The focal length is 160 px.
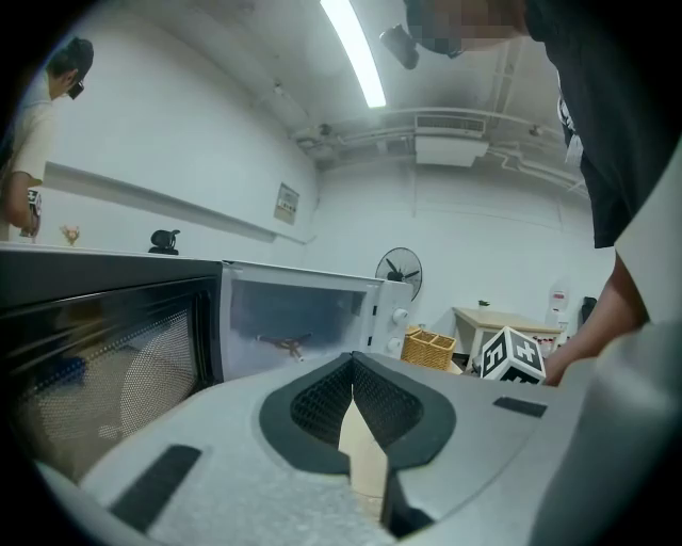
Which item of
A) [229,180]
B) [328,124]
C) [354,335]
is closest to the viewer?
[354,335]

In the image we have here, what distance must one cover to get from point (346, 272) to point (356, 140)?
216.2 centimetres

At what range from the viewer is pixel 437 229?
2140 millimetres

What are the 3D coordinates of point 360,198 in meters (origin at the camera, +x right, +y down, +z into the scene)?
(0.252, -1.293, 2.614)

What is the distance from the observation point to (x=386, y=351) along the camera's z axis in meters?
0.368

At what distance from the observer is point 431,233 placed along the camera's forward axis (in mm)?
2176

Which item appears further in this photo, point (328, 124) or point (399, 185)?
point (399, 185)

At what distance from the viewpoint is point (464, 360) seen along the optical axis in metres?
1.855

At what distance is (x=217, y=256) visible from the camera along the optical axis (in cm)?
156.7

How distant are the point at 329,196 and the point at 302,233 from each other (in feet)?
2.838

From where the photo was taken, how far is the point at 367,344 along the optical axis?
378 mm

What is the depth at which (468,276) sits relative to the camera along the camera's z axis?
76.76 inches

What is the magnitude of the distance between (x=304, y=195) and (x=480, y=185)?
2.923 m

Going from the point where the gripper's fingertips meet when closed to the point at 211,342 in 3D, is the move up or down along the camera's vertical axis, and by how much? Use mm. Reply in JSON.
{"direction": "down", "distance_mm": 50}

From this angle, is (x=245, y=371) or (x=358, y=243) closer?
(x=245, y=371)

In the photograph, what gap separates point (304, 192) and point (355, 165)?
3.555 ft

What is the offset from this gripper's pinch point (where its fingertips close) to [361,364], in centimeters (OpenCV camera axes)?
(0.2, 0.2, -1.8)

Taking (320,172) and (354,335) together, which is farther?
(320,172)

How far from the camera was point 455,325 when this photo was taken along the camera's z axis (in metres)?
1.977

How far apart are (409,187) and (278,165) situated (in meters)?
2.043

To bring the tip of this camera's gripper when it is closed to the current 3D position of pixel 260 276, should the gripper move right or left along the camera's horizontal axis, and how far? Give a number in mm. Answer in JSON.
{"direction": "left", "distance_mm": 154}

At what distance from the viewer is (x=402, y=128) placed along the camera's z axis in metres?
1.757

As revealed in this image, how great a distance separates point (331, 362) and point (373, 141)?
9.978 feet

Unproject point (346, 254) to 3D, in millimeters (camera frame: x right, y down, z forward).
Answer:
(14, -326, 2643)

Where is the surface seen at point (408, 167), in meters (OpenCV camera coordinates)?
(1.046, -1.778, 2.315)

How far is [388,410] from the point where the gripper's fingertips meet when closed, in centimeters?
4.8

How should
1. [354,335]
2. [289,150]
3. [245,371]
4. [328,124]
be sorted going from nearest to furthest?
1. [245,371]
2. [354,335]
3. [328,124]
4. [289,150]
